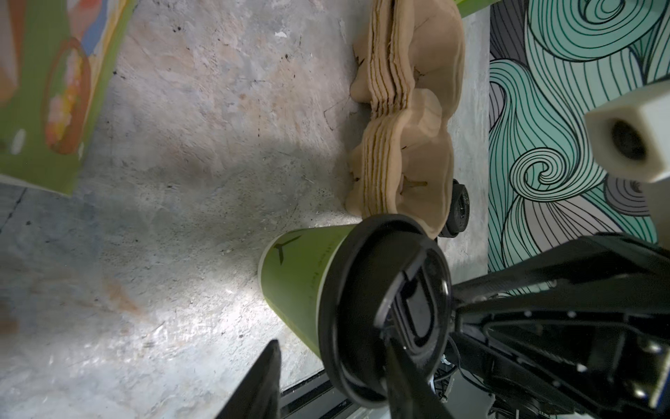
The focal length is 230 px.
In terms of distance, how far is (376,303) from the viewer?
89 mm

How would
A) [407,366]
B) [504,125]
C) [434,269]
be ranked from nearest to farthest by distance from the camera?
[407,366] → [434,269] → [504,125]

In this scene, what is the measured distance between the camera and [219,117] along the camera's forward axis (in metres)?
0.168

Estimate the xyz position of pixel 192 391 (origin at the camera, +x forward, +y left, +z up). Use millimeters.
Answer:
(159, 93, -112)

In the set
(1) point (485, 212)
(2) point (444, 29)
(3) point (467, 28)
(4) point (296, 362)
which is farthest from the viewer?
(1) point (485, 212)

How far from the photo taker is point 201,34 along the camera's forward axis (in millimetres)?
161

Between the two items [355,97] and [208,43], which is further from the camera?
[355,97]

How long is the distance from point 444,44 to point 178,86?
0.249m

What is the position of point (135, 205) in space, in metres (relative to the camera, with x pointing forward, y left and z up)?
(0.139, 0.115, 0.006)

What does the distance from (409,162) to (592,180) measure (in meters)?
0.501

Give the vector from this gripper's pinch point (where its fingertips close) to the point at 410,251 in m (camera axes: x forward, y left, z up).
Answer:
(0.006, -0.035, 0.037)

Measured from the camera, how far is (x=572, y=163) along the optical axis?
19.63 inches

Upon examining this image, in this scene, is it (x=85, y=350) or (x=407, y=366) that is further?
(x=85, y=350)

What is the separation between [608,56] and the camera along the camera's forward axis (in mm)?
459

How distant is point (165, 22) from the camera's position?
0.485 ft

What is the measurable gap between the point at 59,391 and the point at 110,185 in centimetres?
10.2

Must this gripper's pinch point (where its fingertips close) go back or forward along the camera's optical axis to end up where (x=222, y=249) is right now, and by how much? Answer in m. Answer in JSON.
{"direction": "forward", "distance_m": 0.076}

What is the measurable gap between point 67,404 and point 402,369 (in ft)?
0.569

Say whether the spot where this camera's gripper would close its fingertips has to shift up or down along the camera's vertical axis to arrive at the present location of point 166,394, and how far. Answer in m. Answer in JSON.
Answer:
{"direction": "down", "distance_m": 0.056}

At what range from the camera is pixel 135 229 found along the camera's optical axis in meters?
0.139

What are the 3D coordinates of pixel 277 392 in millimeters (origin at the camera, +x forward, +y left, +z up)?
(89, 20, -63)

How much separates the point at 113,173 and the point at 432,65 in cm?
28.7

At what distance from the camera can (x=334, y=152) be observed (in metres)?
0.238

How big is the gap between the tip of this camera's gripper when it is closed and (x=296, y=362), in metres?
0.141

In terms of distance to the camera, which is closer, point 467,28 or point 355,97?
point 355,97

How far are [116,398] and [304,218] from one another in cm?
16.0

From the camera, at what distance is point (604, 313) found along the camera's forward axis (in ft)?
0.304
